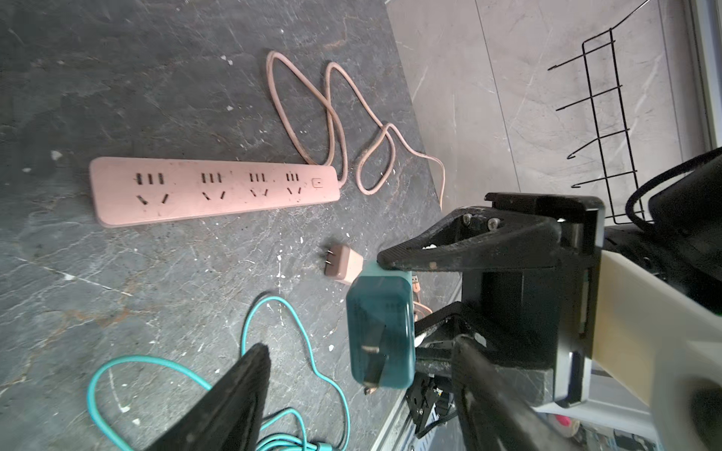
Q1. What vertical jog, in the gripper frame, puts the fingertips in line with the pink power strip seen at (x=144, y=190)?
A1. 2.1 cm up

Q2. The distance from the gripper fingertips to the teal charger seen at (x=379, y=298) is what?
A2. 2.2 cm

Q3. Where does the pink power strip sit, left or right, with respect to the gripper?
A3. left

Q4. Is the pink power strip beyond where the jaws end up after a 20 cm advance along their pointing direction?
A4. nope

